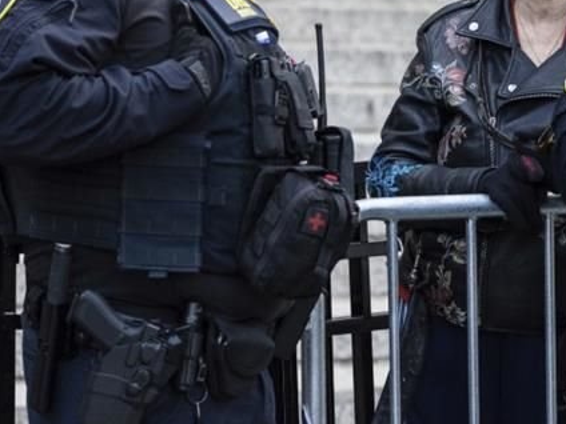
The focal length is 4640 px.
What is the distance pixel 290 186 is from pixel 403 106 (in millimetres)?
2158

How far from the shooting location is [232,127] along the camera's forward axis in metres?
7.63

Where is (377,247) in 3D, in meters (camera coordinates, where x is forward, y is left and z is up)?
(9.80, -0.20, -0.07)

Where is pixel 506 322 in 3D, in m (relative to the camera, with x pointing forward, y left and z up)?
(9.46, -0.46, -0.23)

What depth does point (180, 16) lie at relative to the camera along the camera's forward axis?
7672mm

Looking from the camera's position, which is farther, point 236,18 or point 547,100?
point 547,100

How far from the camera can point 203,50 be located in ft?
24.9

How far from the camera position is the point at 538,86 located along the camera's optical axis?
9.46 m

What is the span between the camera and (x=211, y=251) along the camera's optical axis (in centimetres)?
762

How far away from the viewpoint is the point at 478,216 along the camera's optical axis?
9.08m

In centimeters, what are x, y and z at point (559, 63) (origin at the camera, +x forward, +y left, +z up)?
(954, -57, 31)

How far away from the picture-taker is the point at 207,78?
24.6ft

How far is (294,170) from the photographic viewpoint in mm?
7607

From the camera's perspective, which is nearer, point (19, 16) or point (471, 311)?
point (19, 16)

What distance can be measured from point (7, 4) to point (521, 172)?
1.80m

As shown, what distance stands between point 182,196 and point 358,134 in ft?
23.9

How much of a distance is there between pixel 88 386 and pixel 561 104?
1.29 m

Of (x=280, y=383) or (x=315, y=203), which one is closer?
(x=315, y=203)

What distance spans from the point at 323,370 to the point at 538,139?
0.62 m

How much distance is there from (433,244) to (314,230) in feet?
6.70

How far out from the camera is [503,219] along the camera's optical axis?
30.1ft
